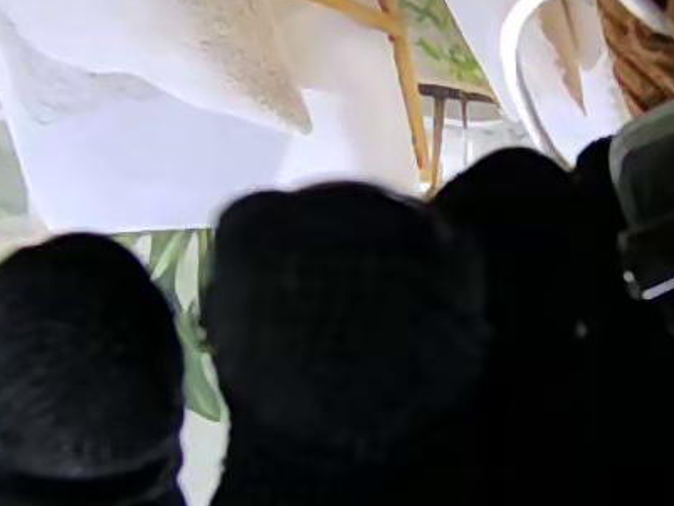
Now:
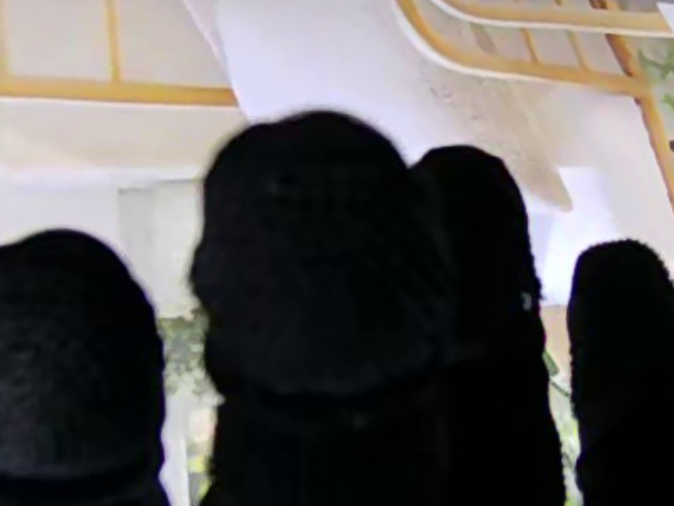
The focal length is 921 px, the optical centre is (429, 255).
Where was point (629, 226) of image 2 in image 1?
[368, 158]
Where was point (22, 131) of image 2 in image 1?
out of view
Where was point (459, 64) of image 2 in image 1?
out of view
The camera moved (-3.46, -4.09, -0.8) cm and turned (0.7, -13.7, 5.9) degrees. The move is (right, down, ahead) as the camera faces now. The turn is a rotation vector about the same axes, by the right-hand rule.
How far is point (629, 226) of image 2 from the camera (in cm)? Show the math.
Same point in image 1: (368, 158)
Lens distortion: small
Without the rotation = (368, 158) rotated by (-0.7, 13.7, -5.9) degrees = (580, 164)
Disparity in y = 164 - 226 = -62 px
Pixels from centre = 164 - 255 = -91 px
Depth = (focal length · move down - pixels from centre · move ahead) / disparity = (921 · (-4.09) - (-91) · (-0.8)) / (-62) = (-3766.89 - 72.8) / (-62) = -3839.69 / (-62) = 61.9 cm
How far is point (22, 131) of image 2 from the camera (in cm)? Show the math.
Same point in image 1: out of view, so can't triangulate
Depth ≈ 43.1 cm
